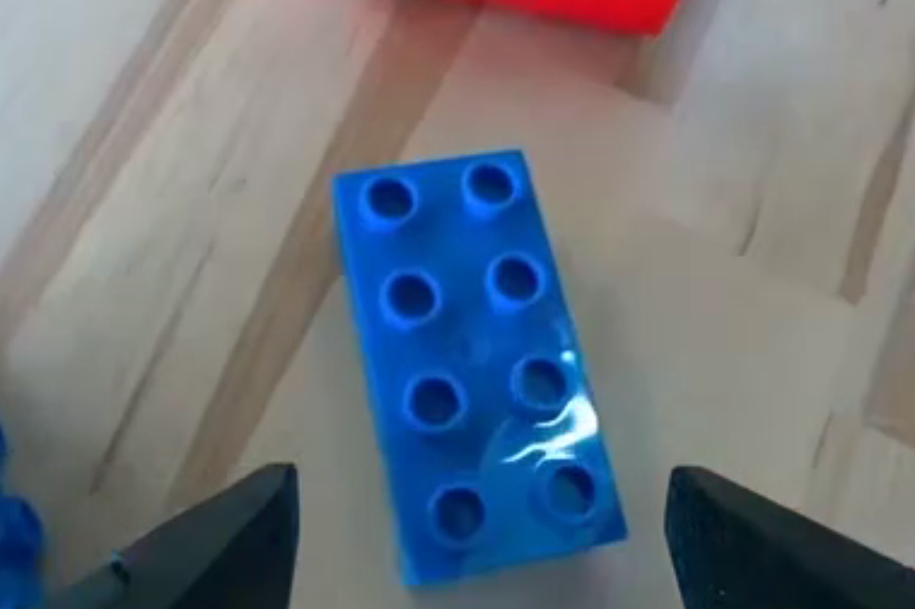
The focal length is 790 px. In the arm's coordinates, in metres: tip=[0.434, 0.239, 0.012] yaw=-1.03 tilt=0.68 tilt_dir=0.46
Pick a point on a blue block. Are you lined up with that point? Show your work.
Blue block: pixel (476, 363)
Spot straight below the gripper: (497, 505)
Error right in the image: about -0.003 m
Error up in the image: about 0.020 m
Image right, in the arm's axes = (cos(yaw), sin(yaw)) = (cos(-1.03), sin(-1.03)) = (0.515, -0.857)
Image up, in the arm's axes = (-sin(yaw), cos(yaw)) = (0.857, 0.515)
Move = error right * image right + error up * image up = -0.003 * (0.515, -0.857) + 0.020 * (0.857, 0.515) = (0.016, 0.013) m
New position = tip + move = (0.434, 0.239) + (0.016, 0.013) = (0.450, 0.252) m
Length of the move = sqrt(0.016^2 + 0.013^2) = 0.021 m
Lined up (within 0.02 m)? 0.021 >= 0.02, so no
